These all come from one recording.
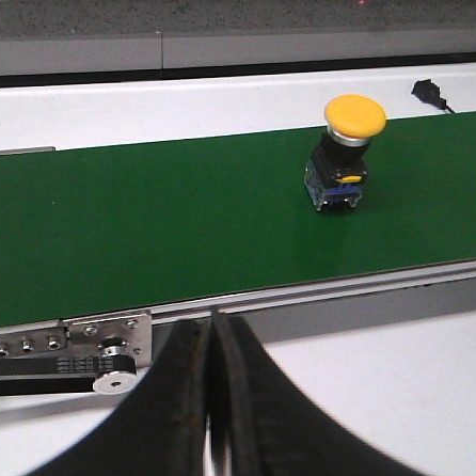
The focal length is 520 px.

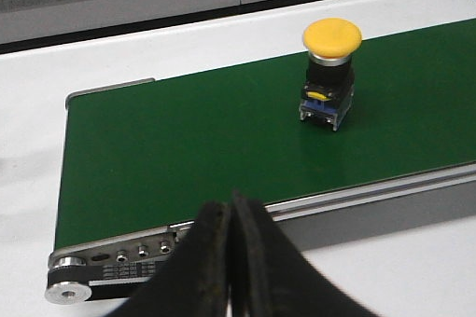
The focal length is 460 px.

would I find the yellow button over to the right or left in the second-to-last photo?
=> right
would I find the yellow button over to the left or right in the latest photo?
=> right
